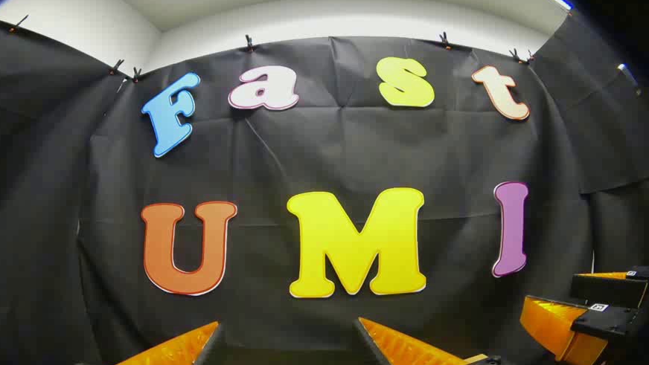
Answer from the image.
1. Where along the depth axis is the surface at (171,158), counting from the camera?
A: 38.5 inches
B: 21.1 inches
B: 21.1 inches
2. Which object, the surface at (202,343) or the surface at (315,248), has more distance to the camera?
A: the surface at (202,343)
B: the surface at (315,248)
B: the surface at (315,248)
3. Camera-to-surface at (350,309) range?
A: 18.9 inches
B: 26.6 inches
A: 18.9 inches
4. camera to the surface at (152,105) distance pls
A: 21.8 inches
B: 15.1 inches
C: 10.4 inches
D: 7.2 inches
A: 21.8 inches
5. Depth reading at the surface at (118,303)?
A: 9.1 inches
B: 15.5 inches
B: 15.5 inches
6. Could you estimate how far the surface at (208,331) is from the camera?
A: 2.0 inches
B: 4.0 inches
B: 4.0 inches
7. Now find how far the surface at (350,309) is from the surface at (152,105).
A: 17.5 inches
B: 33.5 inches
B: 33.5 inches
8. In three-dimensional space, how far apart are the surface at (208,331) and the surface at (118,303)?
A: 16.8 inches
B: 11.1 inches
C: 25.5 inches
C: 25.5 inches
